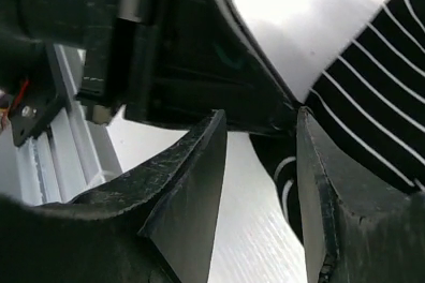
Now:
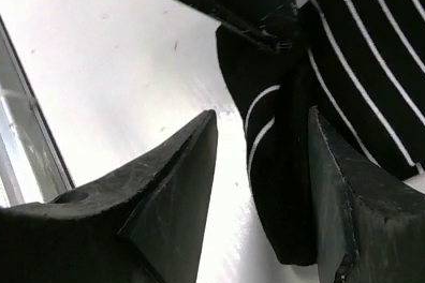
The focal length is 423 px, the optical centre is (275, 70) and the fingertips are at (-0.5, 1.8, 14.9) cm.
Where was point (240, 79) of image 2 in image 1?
[272, 160]
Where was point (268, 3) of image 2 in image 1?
[268, 108]
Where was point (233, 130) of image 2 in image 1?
[272, 197]
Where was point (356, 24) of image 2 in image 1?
[345, 96]
